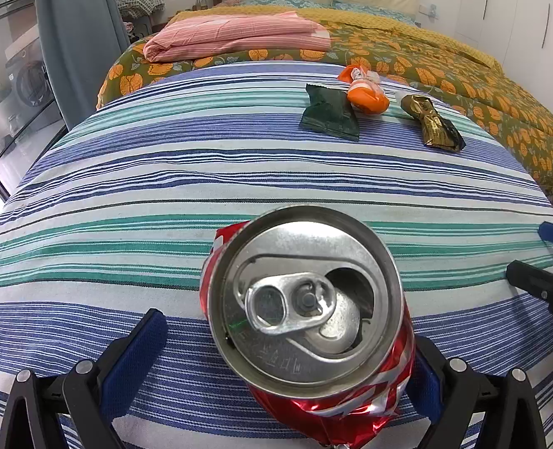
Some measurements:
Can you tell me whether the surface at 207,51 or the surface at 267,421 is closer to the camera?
I'd say the surface at 267,421.
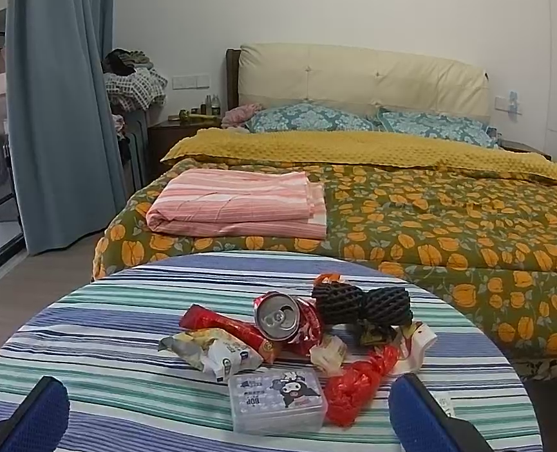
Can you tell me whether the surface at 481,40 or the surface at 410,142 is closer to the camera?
I'd say the surface at 410,142.
